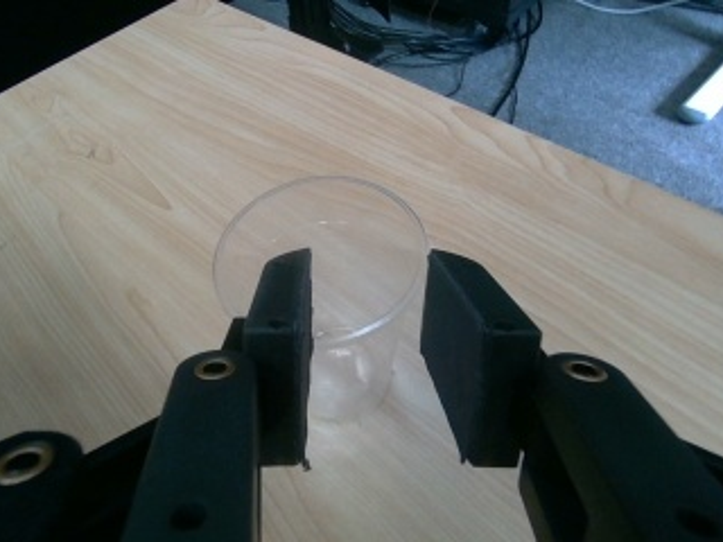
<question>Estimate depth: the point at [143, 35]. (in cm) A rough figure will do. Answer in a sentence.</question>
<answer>From where the picture was taken, the point at [143, 35] is about 44cm away.</answer>
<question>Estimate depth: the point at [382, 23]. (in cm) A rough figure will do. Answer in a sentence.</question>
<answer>The point at [382, 23] is at a depth of 144cm.</answer>
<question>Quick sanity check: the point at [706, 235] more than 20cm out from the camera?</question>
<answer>Yep.</answer>
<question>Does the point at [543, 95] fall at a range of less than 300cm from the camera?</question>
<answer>Yep.</answer>
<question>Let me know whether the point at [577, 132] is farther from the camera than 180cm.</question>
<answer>Nope.</answer>
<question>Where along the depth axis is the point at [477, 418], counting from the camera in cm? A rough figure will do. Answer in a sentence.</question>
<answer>The picture puts the point at [477, 418] at a depth of 8cm.</answer>
